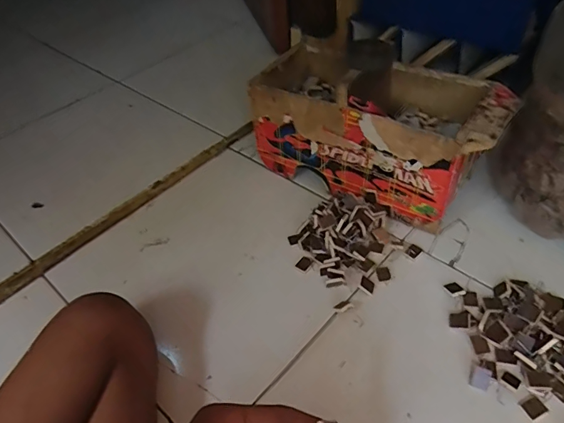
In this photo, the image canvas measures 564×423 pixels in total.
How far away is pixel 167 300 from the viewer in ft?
2.022

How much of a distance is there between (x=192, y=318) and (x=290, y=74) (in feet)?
1.368

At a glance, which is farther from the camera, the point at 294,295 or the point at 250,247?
the point at 250,247

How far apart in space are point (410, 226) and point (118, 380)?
45.3 cm

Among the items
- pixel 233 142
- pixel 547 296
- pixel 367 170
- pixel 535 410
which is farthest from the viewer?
pixel 233 142

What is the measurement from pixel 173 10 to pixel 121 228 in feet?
2.923

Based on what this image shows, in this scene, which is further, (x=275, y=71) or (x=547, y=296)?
(x=275, y=71)

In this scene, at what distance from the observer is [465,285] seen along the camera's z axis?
1.936 feet

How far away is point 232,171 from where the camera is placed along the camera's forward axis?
2.577ft

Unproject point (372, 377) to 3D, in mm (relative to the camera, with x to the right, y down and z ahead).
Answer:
(108, 198, 522)

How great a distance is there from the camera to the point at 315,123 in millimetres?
658

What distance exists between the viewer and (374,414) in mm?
495

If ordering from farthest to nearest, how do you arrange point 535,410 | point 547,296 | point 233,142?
point 233,142
point 547,296
point 535,410

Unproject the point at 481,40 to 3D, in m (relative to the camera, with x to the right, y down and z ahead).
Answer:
(0.419, -0.358, 0.917)

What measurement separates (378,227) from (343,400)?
25.9 centimetres

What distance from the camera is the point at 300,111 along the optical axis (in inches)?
26.08

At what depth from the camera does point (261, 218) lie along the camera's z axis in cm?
70.1

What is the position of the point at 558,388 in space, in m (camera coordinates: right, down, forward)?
(0.305, 0.196, 0.482)

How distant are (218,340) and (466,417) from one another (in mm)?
305

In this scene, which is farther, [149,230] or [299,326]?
[149,230]

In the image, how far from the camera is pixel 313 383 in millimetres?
517

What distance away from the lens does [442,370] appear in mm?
519

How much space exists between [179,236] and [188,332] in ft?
0.580
